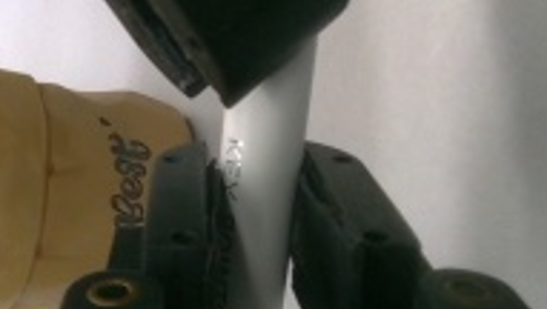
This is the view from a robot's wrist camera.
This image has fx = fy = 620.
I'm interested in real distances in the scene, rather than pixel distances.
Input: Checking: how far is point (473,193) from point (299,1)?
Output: 9.0 centimetres
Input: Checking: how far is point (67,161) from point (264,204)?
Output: 10.1 centimetres
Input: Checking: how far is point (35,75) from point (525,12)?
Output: 26.4 centimetres
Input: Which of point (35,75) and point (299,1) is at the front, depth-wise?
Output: point (299,1)
